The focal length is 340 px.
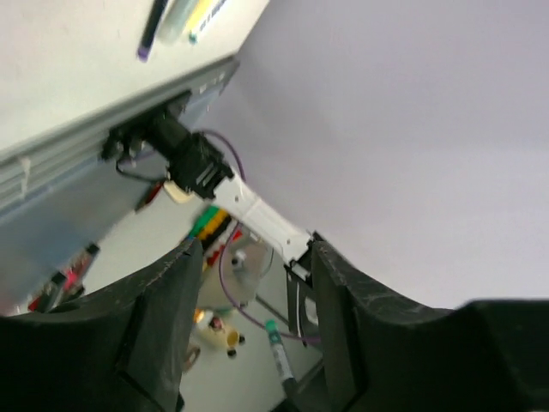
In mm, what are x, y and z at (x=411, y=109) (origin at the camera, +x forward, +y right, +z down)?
(662, 283, -197)

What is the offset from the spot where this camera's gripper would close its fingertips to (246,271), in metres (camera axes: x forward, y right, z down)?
(0.950, -0.065, 0.186)

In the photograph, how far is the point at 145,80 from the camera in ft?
1.37

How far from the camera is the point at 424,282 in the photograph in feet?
2.87

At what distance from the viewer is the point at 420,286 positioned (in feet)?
2.91

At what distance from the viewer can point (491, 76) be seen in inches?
23.13

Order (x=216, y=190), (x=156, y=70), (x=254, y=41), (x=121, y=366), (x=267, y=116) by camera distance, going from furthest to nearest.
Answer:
(x=267, y=116), (x=254, y=41), (x=216, y=190), (x=156, y=70), (x=121, y=366)

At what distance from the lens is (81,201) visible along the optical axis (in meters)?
0.56

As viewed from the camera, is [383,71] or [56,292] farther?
[56,292]

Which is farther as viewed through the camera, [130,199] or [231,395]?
[231,395]

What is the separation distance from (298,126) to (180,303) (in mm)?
698

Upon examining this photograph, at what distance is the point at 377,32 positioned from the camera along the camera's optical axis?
61.1 centimetres

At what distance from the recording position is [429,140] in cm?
68.1

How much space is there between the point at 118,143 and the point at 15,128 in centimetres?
20.4

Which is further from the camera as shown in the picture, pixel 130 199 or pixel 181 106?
pixel 130 199

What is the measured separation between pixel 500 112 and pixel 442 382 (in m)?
0.72

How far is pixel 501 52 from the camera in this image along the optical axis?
0.56 meters

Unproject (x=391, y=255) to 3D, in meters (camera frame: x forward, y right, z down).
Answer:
(0.866, 0.318, 0.119)

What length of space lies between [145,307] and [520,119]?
2.424ft

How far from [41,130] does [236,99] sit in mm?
532

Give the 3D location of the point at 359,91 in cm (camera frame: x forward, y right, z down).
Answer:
(68.1, 18.6, -23.9)

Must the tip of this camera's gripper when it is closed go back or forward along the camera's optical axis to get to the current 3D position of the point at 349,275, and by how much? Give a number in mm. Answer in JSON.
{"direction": "back", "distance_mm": 49}

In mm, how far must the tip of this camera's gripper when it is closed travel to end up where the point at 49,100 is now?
256

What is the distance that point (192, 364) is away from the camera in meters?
2.50

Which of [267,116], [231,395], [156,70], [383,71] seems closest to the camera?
[156,70]

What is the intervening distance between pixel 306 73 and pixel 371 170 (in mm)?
256

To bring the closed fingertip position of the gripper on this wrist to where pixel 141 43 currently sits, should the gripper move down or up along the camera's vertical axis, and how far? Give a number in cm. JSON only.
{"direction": "up", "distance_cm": 18.9}
